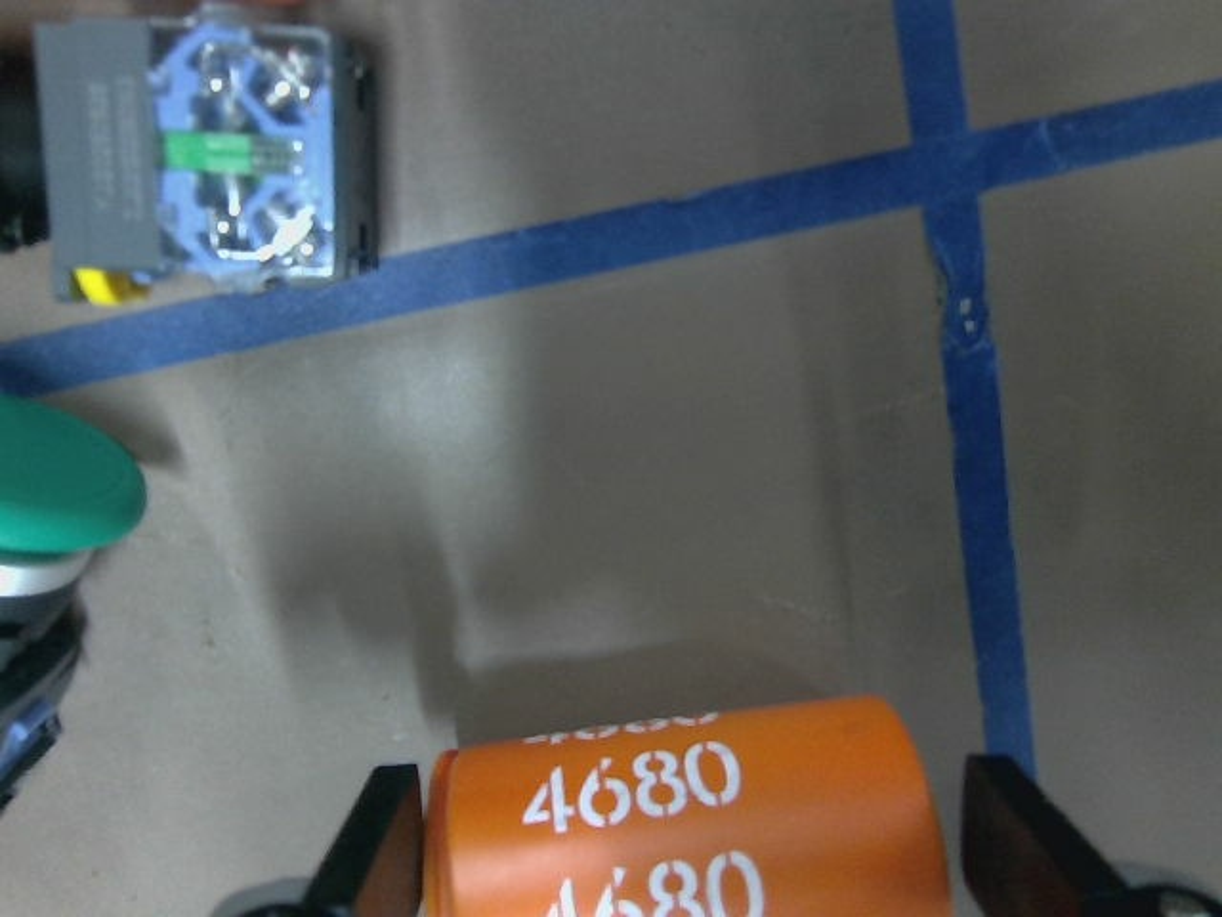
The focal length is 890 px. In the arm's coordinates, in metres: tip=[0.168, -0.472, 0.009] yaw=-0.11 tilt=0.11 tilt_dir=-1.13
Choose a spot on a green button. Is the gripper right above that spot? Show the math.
Green button: at (69, 482)
Where the gripper would land: (685, 779)
Error right in the image ≈ -0.095 m
Error up in the image ≈ 0.061 m
Image right, in the arm's axes = (cos(yaw), sin(yaw)) = (cos(-0.11), sin(-0.11)) = (0.994, -0.110)
Image up, in the arm's axes = (-sin(yaw), cos(yaw)) = (0.110, 0.994)
Move = error right * image right + error up * image up = -0.095 * (0.994, -0.110) + 0.061 * (0.110, 0.994) = (-0.088, 0.071) m
Goal = tip + move = (0.168, -0.472) + (-0.088, 0.071) = (0.080, -0.401) m
Distance to move = sqrt((-0.088)^2 + 0.071^2) = 0.113 m
Lined up (within 0.02 m)? 0.113 >= 0.02, so no
